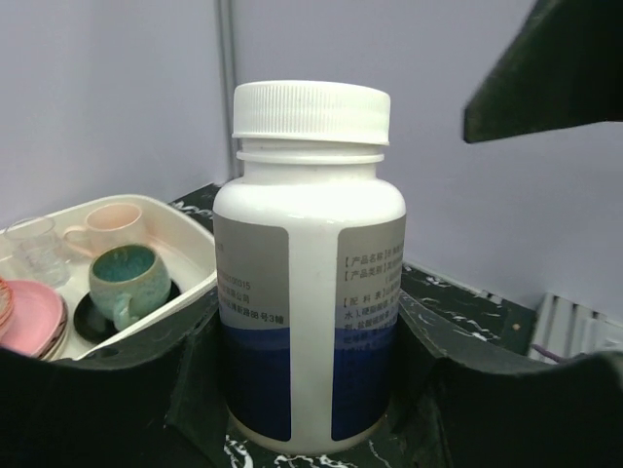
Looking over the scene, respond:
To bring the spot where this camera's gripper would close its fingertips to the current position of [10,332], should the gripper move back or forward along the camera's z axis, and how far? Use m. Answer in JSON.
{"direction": "forward", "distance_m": 0.332}

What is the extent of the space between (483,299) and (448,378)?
628 millimetres

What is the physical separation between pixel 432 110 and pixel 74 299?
63.9cm

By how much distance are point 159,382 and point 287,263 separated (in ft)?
0.11

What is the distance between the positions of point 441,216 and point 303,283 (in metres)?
0.66

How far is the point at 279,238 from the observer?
0.260 ft

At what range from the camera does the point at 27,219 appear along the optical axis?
0.60 meters

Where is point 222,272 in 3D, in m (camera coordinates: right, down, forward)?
(-0.022, 0.009, 0.093)

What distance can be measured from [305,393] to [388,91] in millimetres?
642

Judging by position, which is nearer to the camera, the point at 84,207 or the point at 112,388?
the point at 112,388

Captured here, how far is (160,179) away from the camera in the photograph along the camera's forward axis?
805 millimetres

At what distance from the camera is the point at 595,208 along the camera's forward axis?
54.9 cm

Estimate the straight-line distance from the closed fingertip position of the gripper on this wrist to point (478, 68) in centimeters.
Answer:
54.4

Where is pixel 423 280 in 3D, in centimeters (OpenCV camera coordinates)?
(19.6, 7.5, 67.0)

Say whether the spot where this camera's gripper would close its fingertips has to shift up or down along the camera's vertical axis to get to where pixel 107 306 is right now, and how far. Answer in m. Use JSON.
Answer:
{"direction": "down", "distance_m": 0.073}

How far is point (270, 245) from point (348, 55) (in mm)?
666

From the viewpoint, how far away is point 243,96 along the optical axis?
0.08m

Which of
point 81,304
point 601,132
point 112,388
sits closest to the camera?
point 112,388

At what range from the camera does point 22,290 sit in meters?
0.54

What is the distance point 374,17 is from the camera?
607 millimetres

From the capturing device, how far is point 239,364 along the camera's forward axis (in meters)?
0.09

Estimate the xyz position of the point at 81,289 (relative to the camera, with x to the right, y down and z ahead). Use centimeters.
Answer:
(-36.7, 8.2, 59.6)

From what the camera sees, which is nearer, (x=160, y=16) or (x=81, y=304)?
(x=81, y=304)

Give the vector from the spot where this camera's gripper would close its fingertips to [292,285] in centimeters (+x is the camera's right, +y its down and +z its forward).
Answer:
(-0.2, -0.9, -6.8)

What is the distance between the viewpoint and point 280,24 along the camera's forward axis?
70.8cm

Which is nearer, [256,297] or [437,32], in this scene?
[256,297]

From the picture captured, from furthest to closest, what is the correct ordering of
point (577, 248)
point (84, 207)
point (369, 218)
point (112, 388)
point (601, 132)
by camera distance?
point (84, 207), point (577, 248), point (601, 132), point (369, 218), point (112, 388)
